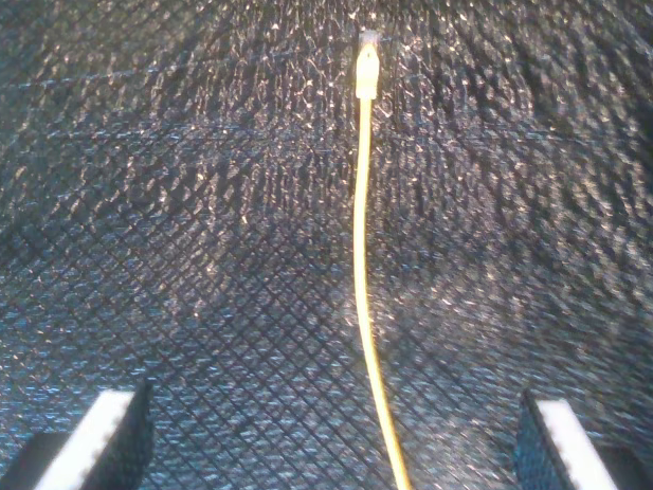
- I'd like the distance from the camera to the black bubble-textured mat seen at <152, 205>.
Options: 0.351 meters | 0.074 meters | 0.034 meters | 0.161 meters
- 0.351 meters
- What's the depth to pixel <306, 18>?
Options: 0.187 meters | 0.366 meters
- 0.366 meters
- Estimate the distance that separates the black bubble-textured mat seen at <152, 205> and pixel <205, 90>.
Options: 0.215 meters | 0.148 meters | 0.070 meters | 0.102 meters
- 0.070 meters
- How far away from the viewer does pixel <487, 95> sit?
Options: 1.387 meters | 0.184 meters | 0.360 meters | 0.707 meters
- 0.360 meters
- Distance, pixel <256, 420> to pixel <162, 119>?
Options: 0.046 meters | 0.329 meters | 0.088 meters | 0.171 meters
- 0.171 meters
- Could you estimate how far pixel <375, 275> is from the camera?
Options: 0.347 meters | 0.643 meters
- 0.347 meters
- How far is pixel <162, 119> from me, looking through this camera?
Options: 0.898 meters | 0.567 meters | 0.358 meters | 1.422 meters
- 0.358 meters
